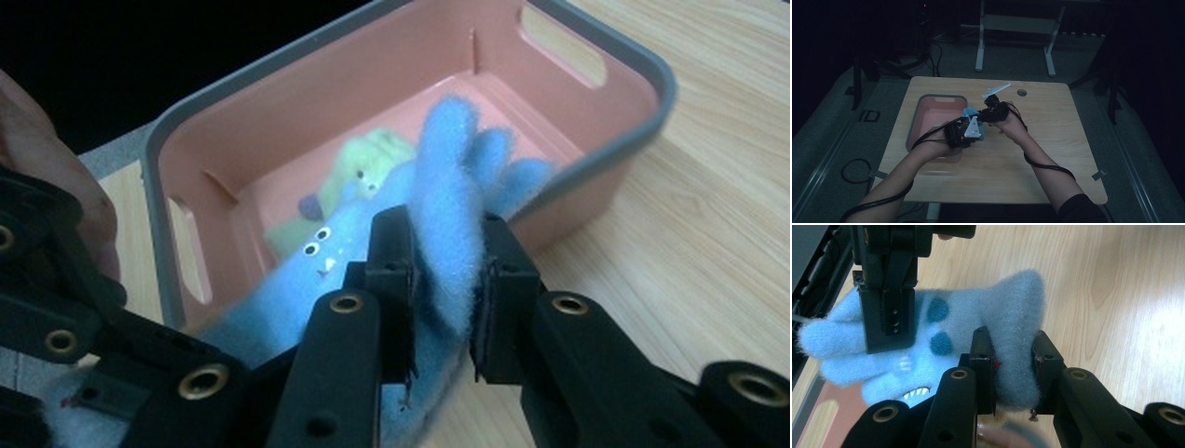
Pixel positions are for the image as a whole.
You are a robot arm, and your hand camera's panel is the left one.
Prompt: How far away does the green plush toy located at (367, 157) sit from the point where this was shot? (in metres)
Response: 0.255 m

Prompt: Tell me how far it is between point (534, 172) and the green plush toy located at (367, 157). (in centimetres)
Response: 16.4 cm

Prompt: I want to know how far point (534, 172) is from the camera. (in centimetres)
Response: 10.2 cm

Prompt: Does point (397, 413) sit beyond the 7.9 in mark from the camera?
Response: nope

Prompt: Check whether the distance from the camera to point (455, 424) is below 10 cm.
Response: nope

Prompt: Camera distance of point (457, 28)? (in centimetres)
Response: 31.5 cm

